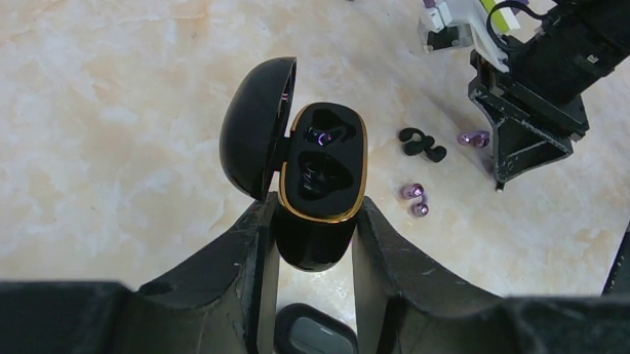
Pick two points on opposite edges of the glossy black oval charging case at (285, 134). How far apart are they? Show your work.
Physical span ≈ 4.9 cm
Endpoints: (246, 77), (352, 232)
Apparent span = √((352 - 246)² + (232 - 77)²) = 188 px
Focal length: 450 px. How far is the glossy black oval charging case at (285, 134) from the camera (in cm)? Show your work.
Distance from the camera = focal length × physical span / apparent span = 450 × 4.9 / 188 = 11.7 cm
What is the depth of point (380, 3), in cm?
47.7
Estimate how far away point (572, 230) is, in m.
0.452
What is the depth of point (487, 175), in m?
0.438
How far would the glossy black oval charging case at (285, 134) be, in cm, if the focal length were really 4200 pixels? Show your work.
Distance from the camera = focal length × physical span / apparent span = 4200 × 4.9 / 188 = 109.5 cm
